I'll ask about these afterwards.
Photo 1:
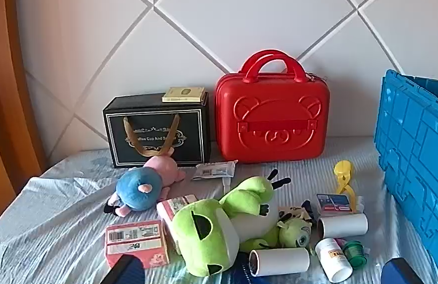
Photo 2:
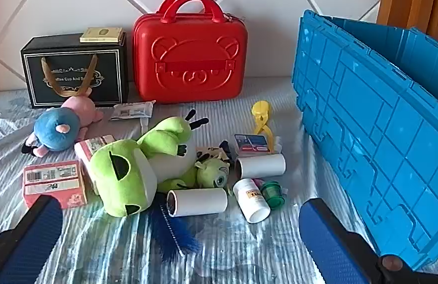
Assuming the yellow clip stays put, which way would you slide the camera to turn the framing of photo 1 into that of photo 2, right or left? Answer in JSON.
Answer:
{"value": "right"}
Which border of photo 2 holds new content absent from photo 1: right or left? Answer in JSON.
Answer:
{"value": "right"}
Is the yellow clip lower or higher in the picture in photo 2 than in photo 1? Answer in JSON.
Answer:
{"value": "higher"}
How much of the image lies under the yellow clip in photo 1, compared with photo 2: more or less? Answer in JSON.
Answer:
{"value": "less"}
